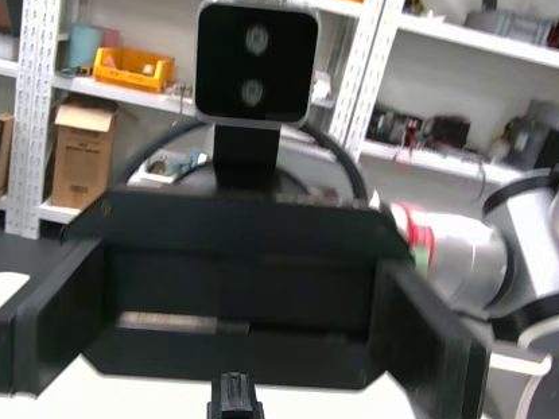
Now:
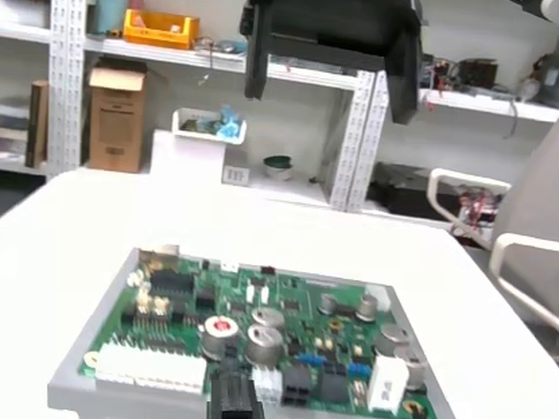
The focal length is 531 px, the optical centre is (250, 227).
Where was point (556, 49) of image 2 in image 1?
[527, 112]
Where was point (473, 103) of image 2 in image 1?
[443, 164]
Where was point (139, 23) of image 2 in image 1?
[109, 63]
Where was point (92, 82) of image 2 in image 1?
[58, 121]
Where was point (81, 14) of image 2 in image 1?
[51, 50]
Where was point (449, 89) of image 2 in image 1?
[420, 147]
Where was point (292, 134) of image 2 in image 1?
hidden
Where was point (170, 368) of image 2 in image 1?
out of view
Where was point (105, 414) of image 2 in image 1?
out of view
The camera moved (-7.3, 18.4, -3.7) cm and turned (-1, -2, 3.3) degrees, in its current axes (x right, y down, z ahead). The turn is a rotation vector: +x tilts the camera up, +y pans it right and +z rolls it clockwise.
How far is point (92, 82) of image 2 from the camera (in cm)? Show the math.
Same point in image 1: (58, 121)
Lens distortion: small
Without the rotation = (58, 121) rotated by (1, 2, -3.3) degrees = (72, 123)
Parallax in y = 123 − 82 = 41 px
Pixels from centre = 123 − 227 = -104 px
Depth = (focal length × move down − pixels from centre × move ahead) ÷ parallax = (531 × 18.4 − (-104) × (-3.7)) ÷ 41 = (9770.4 − 384.8) ÷ 41 = 9385.6 ÷ 41 = 228.9 cm
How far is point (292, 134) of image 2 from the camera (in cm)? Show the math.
Same point in image 1: hidden, so can't triangulate
Depth ≈ 263.6 cm
